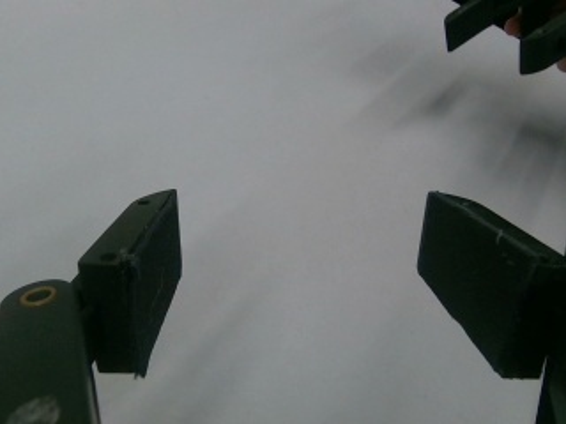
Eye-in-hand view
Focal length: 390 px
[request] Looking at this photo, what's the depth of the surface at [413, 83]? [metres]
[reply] Looks like 0.339 metres.
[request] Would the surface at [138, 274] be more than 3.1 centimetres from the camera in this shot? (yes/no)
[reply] yes
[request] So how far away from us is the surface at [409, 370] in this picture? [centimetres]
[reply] Its depth is about 18.6 centimetres.
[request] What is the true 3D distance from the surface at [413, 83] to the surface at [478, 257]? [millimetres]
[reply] About 290 millimetres.
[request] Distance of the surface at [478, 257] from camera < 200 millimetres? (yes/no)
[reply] yes
